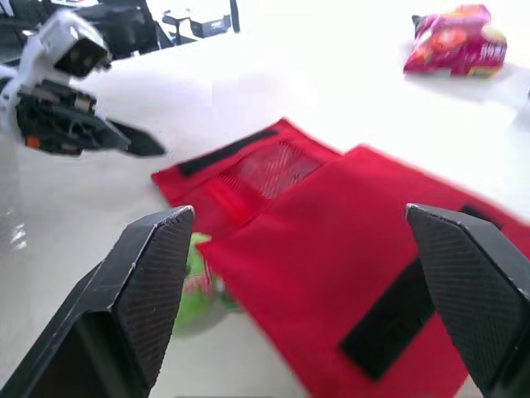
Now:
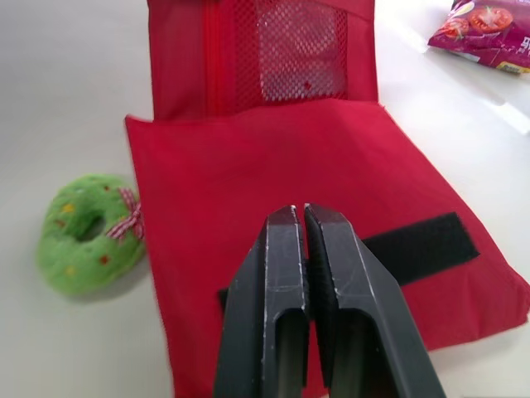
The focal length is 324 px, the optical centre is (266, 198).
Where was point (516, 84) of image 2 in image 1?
[488, 83]
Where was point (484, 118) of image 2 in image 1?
[469, 118]
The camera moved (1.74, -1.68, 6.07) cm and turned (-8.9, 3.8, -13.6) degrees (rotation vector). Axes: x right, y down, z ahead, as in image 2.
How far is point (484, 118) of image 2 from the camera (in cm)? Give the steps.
Match in image 1: (469, 118)
Lens distortion: small
Without the rotation = (469, 118) rotated by (8.9, -3.8, 13.6) degrees = (466, 116)
Shift in x = 466 − 484 = -18 px
Pixels from centre = 466 − 266 = 200 px
Depth = (focal length × move right − pixels from centre × move ahead) ÷ shift = (324 × 1.74 − 200 × 6.07) ÷ (-18) = (563.76 − 1214) ÷ (-18) = -650.24 ÷ (-18) = 36.1 cm
